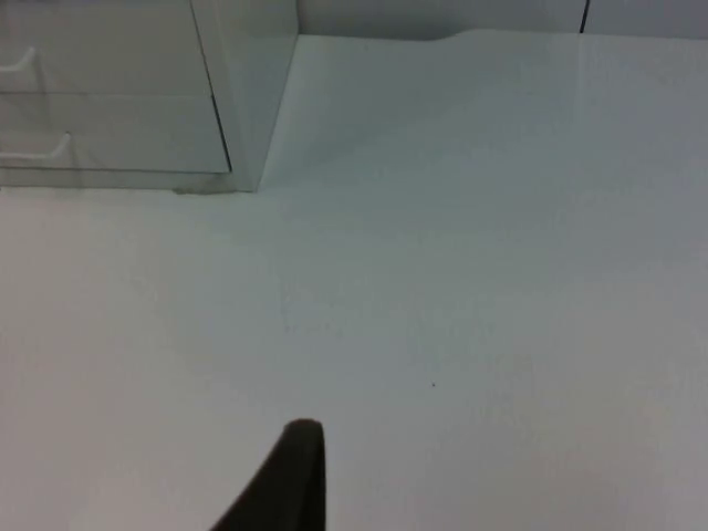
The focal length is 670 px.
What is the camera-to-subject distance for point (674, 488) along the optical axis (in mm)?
398

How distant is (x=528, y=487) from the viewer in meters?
0.402

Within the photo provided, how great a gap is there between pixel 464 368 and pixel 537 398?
5.0cm

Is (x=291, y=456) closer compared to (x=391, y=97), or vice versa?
(x=291, y=456)

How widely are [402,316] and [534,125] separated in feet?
0.824

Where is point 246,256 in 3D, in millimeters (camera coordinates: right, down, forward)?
(-84, -23, 533)

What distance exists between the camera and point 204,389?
456 millimetres

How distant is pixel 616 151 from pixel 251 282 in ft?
1.103

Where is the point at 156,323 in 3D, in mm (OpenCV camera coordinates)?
(-143, 28, 494)

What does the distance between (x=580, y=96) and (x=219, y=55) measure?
0.352m

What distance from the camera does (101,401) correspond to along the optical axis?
0.455 m

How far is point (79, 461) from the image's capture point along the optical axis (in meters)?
0.427

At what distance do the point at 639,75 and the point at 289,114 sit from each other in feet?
1.120

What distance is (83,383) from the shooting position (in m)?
0.464

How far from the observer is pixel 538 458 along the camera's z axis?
41.3 cm

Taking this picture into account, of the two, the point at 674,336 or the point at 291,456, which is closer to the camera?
the point at 291,456

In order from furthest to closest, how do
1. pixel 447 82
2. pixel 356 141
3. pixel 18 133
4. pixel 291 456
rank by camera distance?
pixel 447 82 → pixel 356 141 → pixel 18 133 → pixel 291 456

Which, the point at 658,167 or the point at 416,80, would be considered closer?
the point at 658,167

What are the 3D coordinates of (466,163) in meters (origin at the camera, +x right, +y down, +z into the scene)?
(0.099, -0.107, 0.591)

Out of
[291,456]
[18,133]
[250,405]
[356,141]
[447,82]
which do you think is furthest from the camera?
[447,82]

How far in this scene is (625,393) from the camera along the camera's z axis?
1.440 feet

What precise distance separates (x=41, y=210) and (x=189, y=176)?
0.427ft

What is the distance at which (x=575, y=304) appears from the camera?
19.14 inches
